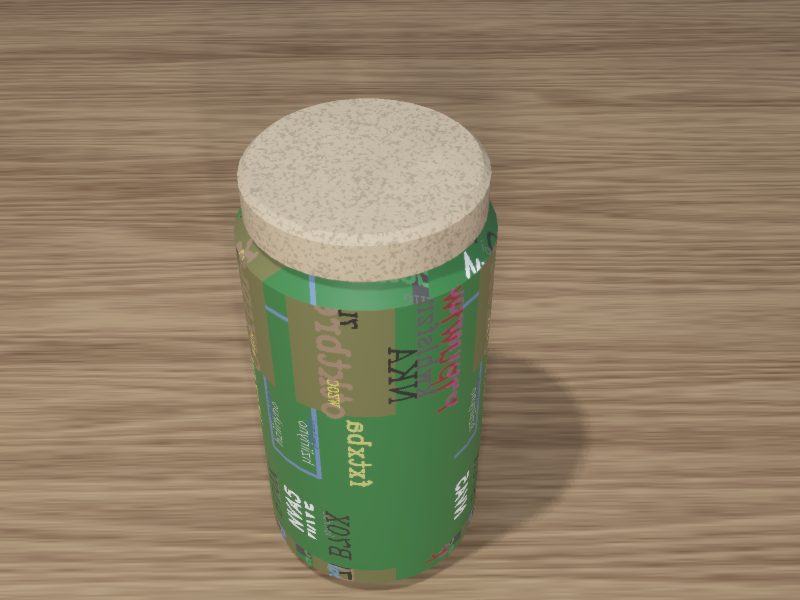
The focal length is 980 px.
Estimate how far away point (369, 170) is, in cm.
25.1
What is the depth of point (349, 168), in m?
0.252
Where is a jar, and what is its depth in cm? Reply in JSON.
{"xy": [368, 329], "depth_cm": 24.6}
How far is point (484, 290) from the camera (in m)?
0.263
